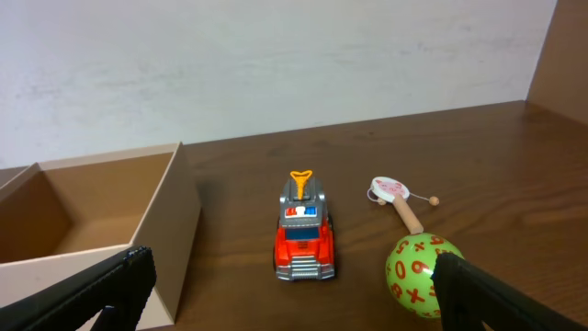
Operator: What side-to-side motion aligns the claw with the box located at [88, 206]? No need to be exact.
Robot: 282 mm to the left.
Operator: how far till the fingertips are even with the ball located at [411, 260]
No need to be exact.
Robot: 112 mm.
Operator: What's the sideways correction so the jaws line up with the ball located at [411, 260]? No need to be exact.
Robot: 94 mm to the right.
